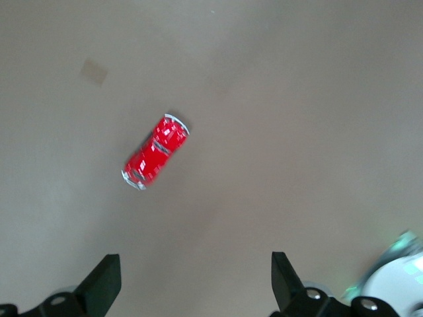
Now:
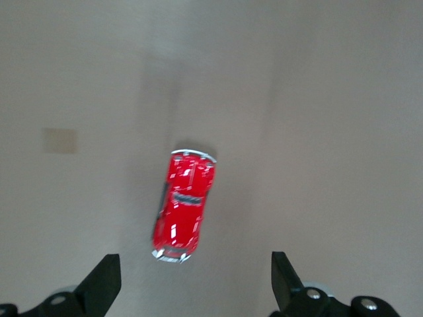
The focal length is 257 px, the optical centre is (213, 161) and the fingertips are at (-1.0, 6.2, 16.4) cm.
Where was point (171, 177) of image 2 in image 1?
[157, 131]
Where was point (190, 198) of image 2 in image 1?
[163, 148]
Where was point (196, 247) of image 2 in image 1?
[151, 184]
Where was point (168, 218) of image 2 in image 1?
[143, 154]
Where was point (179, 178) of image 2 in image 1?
[161, 133]
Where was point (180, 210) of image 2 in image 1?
[154, 152]
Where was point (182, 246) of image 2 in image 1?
[145, 177]
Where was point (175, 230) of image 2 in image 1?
[145, 165]
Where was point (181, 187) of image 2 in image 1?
[160, 139]
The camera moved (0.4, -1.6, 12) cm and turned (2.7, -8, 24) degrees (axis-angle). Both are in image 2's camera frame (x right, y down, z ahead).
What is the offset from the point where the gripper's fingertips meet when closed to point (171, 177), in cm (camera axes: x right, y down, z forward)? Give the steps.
Same point in image 1: (157, 131)
Lens distortion: small
Without the rotation = (157, 131) rotated by (-2.7, 8, -24) degrees = (188, 161)
Shift in x = 188 − 171 = 17 px
Pixels from centre = 188 − 213 = -25 px
Depth = (focal length × move right − pixels from centre × move ahead) / shift = (257 × 0.4 − (-25) × 12) / 17 = (102.8 − (-300)) / 17 = 402.8 / 17 = 23.7 cm
Right of the camera = (x − centre x) × depth / focal length = (171 − 213) × 23.7 / 257 = -3.9 cm
Down from the camera = (y − centre y) × depth / focal length = (177 − 161) × 23.7 / 257 = 1.5 cm
From the fingertips = (right, down, depth) − fingertips = (-3.9, 1.5, 23.7) − (-1.0, 6.2, 16.4) = (-2.9, -4.7, 7.3) cm
Between the fingers? no
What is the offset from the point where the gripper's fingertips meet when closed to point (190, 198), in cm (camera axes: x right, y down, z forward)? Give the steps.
Same point in image 1: (163, 148)
Lens distortion: small
Without the rotation = (163, 148) rotated by (-2.7, 8, -24) degrees = (200, 174)
Shift in y = 174 − 198 = -24 px
Pixels from centre = 174 − 161 = 13 px
Depth = (focal length × move down − pixels from centre × move ahead) / shift = (257 × (-1.6) − 13 × 12) / (-24) = (-411.2 − 156) / (-24) = -567.2 / (-24) = 23.6 cm
Right of the camera = (x − centre x) × depth / focal length = (190 − 213) × 23.6 / 257 = -2.1 cm
Down from the camera = (y − centre y) × depth / focal length = (198 − 161) × 23.6 / 257 = 3.4 cm
From the fingertips = (right, down, depth) − fingertips = (-2.1, 3.4, 23.6) − (-1.0, 6.2, 16.4) = (-1.1, -2.8, 7.2) cm
Between the fingers? no
